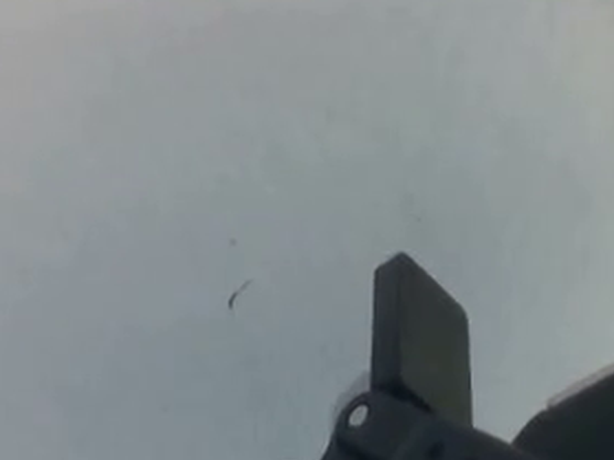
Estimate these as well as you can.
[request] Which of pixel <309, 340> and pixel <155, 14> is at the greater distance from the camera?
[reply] pixel <309, 340>
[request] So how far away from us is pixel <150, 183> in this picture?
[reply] 0.488 meters
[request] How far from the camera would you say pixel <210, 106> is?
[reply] 0.464 meters
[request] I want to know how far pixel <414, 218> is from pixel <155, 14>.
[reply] 0.113 meters
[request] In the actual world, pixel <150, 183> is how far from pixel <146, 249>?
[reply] 0.030 meters
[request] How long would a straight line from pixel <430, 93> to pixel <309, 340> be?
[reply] 0.122 meters
